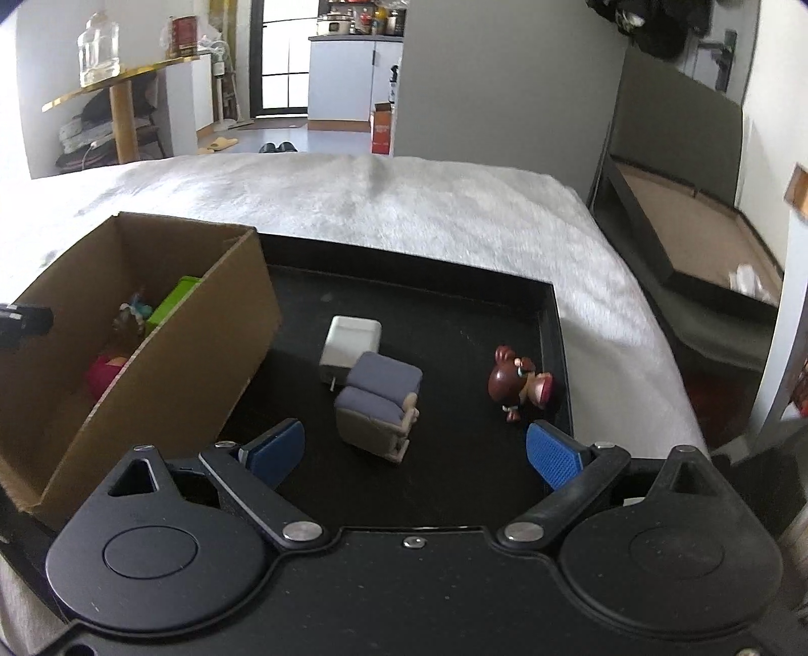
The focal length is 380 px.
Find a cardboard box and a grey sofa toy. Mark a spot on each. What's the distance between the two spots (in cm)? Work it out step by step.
Cardboard box: pixel (175, 392), depth ≈ 15.2 cm
Grey sofa toy: pixel (377, 413), depth ≈ 19.7 cm
Gap across the image ≈ 9.6 cm
Depth gap = 19.7 - 15.2 = 4.5 cm
Straight-line distance = √(gap across the image² + depth gap²) = √(9.6² + 4.5²) = 10.6 cm
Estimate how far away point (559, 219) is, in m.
0.493
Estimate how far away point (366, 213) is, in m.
0.479
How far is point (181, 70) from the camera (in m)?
1.253
